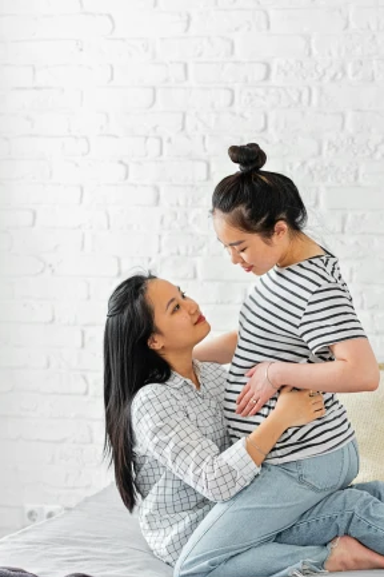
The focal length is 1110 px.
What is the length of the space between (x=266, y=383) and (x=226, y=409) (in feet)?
0.49

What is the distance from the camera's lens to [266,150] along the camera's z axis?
3.11 metres

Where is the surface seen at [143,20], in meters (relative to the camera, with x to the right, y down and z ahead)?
(-0.14, -0.75, 3.19)

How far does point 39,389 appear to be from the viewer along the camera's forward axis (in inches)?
130

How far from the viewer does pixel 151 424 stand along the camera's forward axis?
6.36 ft

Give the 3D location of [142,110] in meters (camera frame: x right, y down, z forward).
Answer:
(-0.14, -0.51, 3.20)

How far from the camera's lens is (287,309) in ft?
6.57

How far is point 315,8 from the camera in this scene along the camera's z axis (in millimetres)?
3049

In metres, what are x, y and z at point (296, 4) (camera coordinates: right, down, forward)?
(0.29, -0.77, 3.06)

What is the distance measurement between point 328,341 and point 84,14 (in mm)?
1664

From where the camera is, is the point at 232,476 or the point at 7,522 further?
the point at 7,522

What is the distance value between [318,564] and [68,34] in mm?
1884

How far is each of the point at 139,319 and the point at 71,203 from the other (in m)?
1.32

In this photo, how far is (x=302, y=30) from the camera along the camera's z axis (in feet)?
10.0

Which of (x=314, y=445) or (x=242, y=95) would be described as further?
(x=242, y=95)

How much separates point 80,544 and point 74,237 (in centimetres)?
134

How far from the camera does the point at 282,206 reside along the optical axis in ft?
6.52

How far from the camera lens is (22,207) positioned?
329 cm

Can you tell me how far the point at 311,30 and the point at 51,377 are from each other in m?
1.24

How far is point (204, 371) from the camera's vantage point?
2210 mm

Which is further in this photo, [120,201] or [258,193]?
[120,201]
